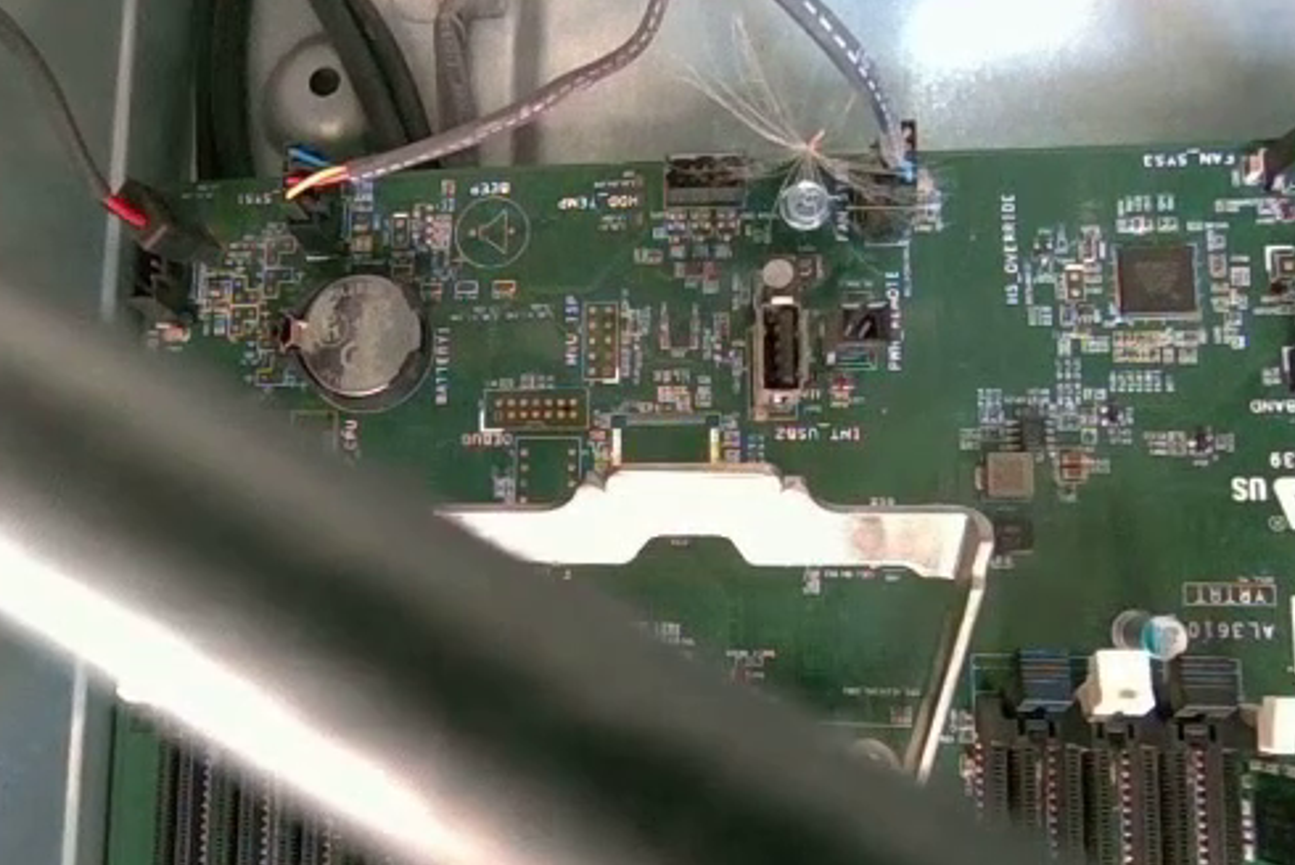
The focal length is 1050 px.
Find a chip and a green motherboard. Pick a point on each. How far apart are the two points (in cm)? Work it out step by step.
Chip: at (1153, 271), depth ≈ 15.6 cm
Green motherboard: at (1076, 345), depth ≈ 15.6 cm
Difference in the image plane ≈ 1.6 cm
Depth difference = 15.6 - 15.6 = 0.0 cm
Total distance = sqrt(difference in the image plane^2 + depth difference^2) = sqrt(1.6^2 + 0.0^2) = 1.6 cm
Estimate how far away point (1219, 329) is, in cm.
15.4
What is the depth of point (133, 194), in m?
0.156
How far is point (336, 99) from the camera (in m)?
0.192
